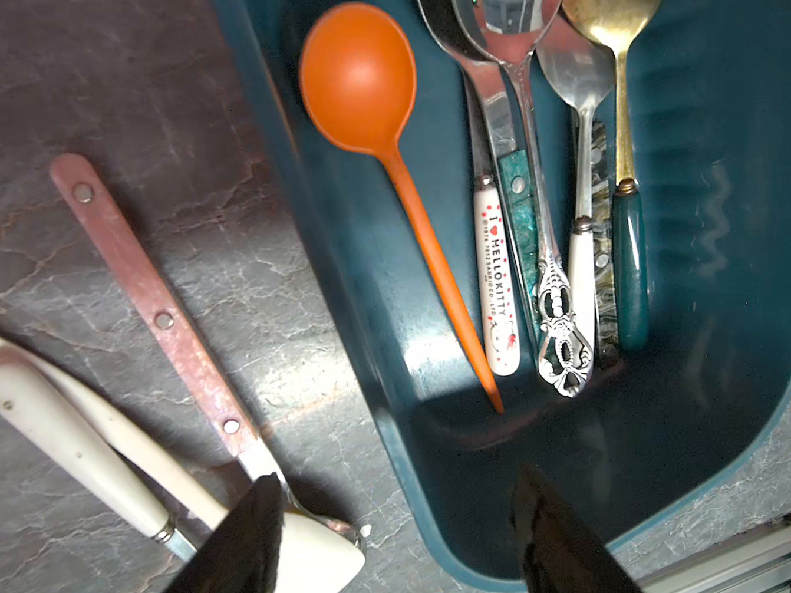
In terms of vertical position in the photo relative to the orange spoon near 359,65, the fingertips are further down.
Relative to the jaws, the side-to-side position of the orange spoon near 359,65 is 1.3 cm left.
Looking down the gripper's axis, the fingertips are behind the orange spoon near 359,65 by 8.4 cm.
